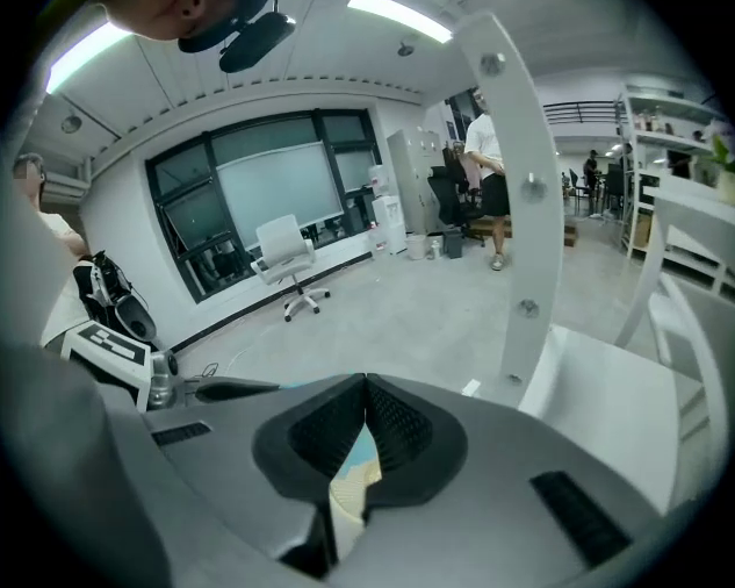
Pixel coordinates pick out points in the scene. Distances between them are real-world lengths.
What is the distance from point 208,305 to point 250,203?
1448 millimetres

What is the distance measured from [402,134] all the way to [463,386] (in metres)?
3.107

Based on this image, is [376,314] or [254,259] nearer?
[376,314]

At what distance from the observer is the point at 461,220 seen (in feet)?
6.672

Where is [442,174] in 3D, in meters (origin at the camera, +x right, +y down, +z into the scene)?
(1.059, -1.672, 2.047)

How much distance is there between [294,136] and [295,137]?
0.026 metres

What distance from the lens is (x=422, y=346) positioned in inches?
37.05

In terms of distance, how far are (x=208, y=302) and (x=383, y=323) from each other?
2.267 m

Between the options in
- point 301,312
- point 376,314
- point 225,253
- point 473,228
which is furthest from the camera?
point 473,228

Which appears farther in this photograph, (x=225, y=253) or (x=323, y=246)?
(x=323, y=246)

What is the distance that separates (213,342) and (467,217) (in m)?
3.415

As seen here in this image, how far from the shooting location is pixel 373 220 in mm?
2985

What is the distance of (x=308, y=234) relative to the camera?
2529 millimetres

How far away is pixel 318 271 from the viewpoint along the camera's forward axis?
2387 millimetres

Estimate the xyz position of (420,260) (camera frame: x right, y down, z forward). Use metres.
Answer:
(0.659, -0.408, 2.076)

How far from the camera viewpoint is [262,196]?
2.024 m

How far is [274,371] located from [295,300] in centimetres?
78.4

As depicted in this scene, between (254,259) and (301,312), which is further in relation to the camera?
(254,259)

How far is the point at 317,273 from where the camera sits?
2384 millimetres

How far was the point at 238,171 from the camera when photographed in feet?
5.731

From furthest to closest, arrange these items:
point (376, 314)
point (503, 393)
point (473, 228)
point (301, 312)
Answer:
point (473, 228) → point (301, 312) → point (376, 314) → point (503, 393)

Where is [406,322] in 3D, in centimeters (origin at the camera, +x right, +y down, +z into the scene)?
(26.9, 19.5, 116.3)

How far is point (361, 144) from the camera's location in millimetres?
2424
